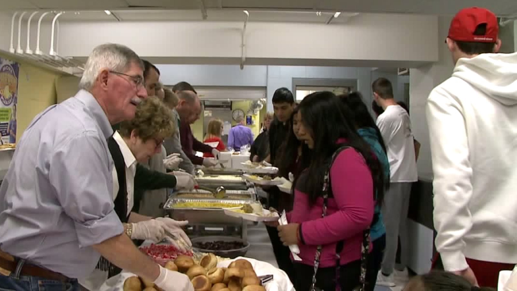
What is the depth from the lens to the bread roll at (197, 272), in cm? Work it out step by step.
Edge pixels: (186, 274), (204, 268)
True size across the view: about 6.2 cm
Size in pixels = sqrt((204 - 186)^2 + (274 - 268)^2) = 19 px
Focal length: about 410 px
Distance = focal length * true size / size in pixels = 410 * 6.2 / 19 = 133.8 cm
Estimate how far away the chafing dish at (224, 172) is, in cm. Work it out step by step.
Edge pixels: (202, 171), (242, 171)
True size across the view: about 36.8 cm
Size in pixels = 242 - 202 = 40 px
Distance = focal length * true size / size in pixels = 410 * 36.8 / 40 = 377.2 cm
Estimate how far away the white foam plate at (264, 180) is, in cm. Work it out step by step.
Edge pixels: (245, 178), (282, 182)
True size across the view: about 27.1 cm
Size in pixels = sqrt((282 - 245)^2 + (182 - 178)^2) = 37 px
Distance = focal length * true size / size in pixels = 410 * 27.1 / 37 = 300.3 cm
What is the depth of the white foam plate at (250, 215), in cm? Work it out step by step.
Edge pixels: (223, 212), (278, 218)
True size across the view: about 23.7 cm
Size in pixels = sqrt((278 - 223)^2 + (218 - 212)^2) = 55 px
Distance = focal length * true size / size in pixels = 410 * 23.7 / 55 = 176.7 cm
